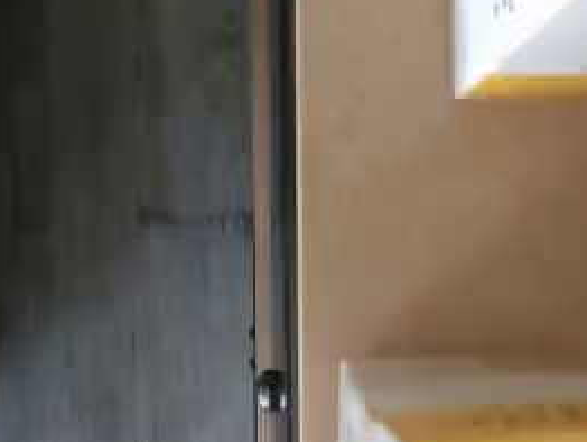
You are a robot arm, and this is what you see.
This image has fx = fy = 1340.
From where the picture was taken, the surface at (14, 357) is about 963 mm away.
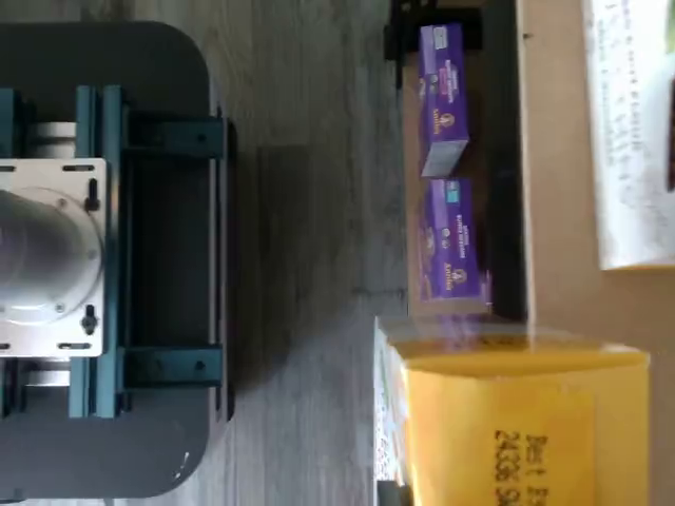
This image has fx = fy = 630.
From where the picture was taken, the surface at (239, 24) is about 1050 mm away.
